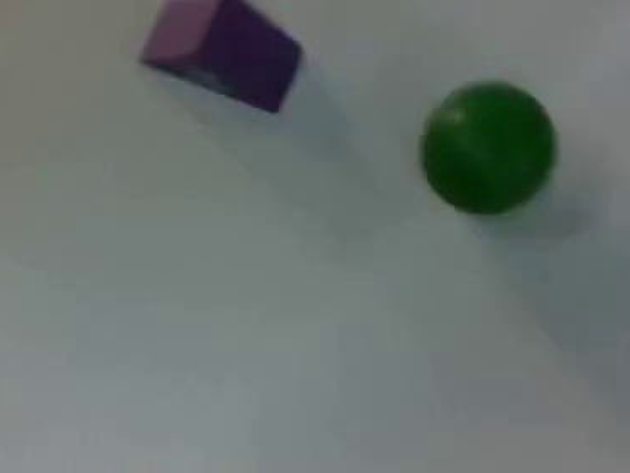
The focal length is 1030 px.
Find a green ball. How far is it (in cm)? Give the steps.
Location: (490, 134)
Opposite edges: (441, 196), (536, 100)
Apparent span = √((536 − 441)² + (196 − 100)²) = 135 px
Actual span ≈ 4.4 cm
Depth = focal length × actual span / apparent span = 1030 × 4.4 / 135 = 33.6 cm
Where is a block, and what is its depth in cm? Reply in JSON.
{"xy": [213, 41], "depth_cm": 36.1}
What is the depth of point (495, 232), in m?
0.370
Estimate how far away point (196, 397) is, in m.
0.364
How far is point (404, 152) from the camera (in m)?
0.380
